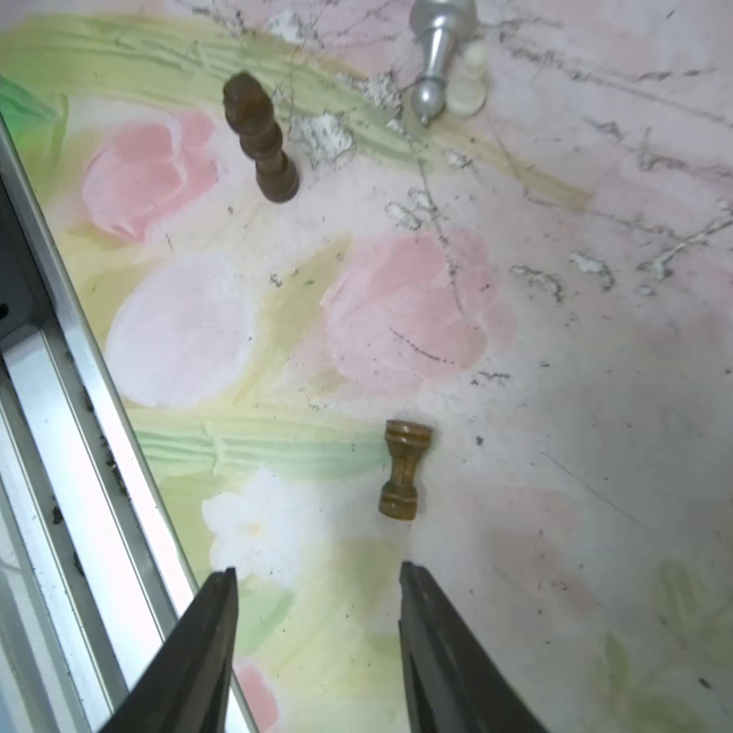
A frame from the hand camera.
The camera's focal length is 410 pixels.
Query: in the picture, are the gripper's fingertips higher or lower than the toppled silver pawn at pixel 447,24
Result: Lower
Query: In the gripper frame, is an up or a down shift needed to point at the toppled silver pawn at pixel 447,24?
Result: Up
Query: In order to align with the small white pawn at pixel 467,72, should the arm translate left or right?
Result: Right
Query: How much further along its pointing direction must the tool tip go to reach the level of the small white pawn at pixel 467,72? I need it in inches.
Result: 5.4 inches
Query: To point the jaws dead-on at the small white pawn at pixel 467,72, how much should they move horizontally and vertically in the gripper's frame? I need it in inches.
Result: 2.4 inches to the right, 4.3 inches up
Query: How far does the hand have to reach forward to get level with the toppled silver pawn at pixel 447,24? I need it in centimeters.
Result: 12.6 centimeters
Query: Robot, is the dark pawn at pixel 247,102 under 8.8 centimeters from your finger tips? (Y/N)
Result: N
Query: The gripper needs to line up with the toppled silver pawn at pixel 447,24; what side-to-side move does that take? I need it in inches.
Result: 1.9 inches to the right
